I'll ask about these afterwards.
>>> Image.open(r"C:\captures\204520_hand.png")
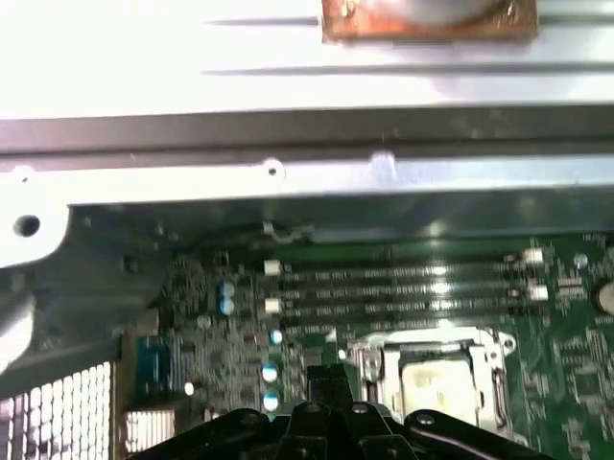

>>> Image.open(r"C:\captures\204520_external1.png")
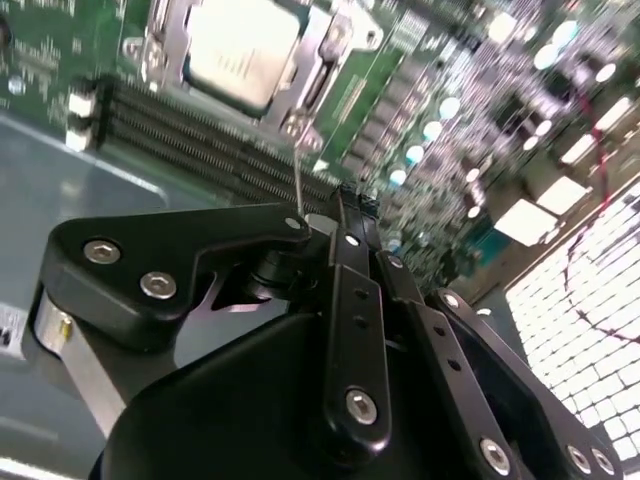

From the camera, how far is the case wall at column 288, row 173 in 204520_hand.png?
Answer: 7.9 cm
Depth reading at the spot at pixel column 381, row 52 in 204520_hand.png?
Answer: 27.1 cm
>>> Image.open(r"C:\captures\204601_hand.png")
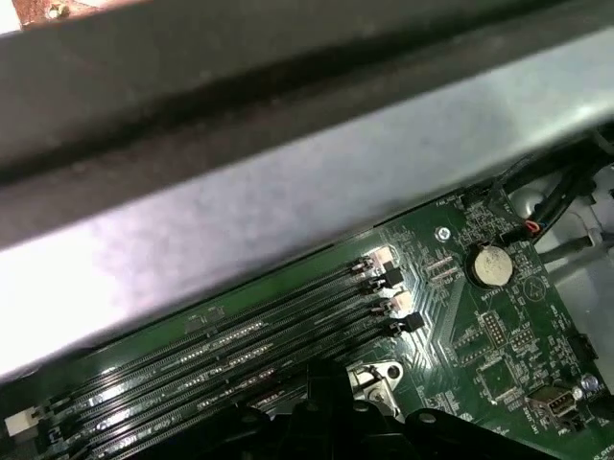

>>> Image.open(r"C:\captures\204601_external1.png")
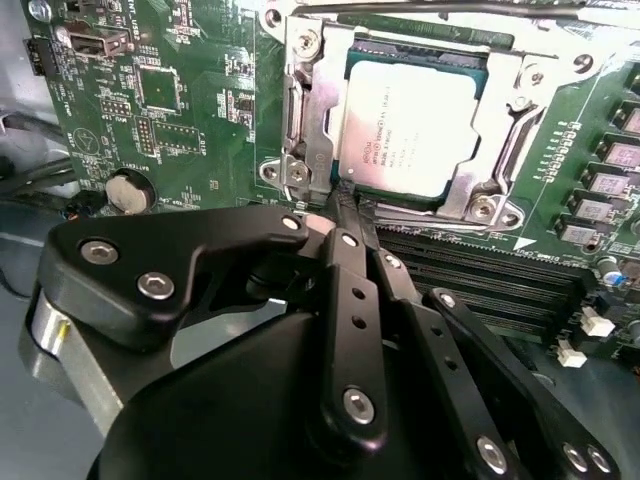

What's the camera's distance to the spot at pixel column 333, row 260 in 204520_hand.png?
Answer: 22.5 cm
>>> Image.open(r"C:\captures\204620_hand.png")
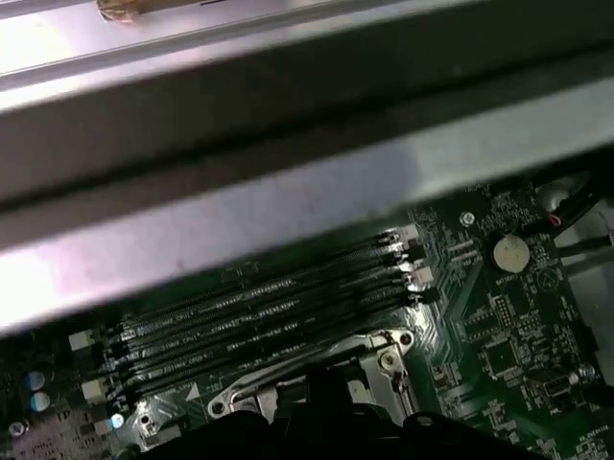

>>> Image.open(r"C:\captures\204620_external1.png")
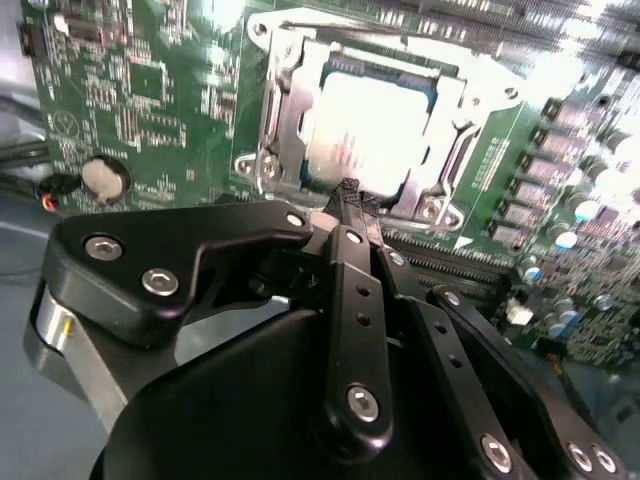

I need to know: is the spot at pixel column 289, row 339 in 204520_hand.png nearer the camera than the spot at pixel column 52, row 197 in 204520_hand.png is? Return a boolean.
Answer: false
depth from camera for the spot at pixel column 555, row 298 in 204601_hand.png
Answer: 19.0 cm
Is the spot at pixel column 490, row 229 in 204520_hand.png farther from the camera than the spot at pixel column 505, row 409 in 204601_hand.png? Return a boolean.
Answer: true
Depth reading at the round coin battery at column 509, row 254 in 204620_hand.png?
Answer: 19.2 cm
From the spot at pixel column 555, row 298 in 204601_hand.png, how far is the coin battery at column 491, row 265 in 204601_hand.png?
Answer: 4.2 cm
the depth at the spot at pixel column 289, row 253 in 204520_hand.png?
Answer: 22.5 cm
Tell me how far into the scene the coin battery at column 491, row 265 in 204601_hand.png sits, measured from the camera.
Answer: 18.2 cm
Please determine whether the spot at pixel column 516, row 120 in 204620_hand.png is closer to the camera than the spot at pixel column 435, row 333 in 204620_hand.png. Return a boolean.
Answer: true
